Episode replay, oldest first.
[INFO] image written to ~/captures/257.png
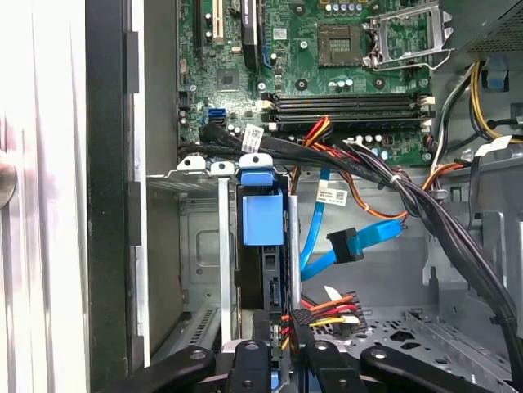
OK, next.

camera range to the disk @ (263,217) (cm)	17
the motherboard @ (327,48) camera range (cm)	31
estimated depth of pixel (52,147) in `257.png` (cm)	34
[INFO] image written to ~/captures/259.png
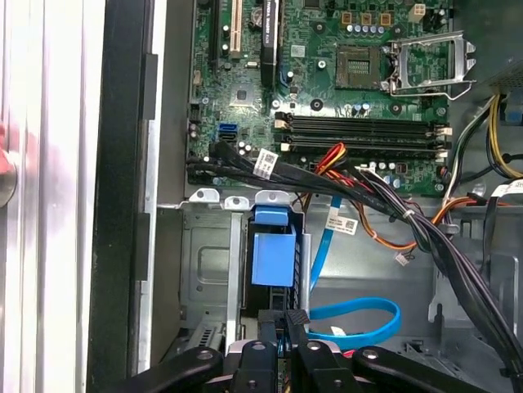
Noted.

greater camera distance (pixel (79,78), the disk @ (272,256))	pixel (79,78)
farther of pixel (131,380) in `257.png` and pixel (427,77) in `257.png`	pixel (427,77) in `257.png`
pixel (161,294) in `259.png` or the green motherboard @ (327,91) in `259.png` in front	pixel (161,294) in `259.png`
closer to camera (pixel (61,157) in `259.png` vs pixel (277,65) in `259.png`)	pixel (277,65) in `259.png`
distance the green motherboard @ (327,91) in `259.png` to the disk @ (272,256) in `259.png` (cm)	20
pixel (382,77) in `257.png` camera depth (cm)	31
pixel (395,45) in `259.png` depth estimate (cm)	30
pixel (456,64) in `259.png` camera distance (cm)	28
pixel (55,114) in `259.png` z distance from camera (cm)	33
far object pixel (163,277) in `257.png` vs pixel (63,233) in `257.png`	pixel (63,233) in `257.png`
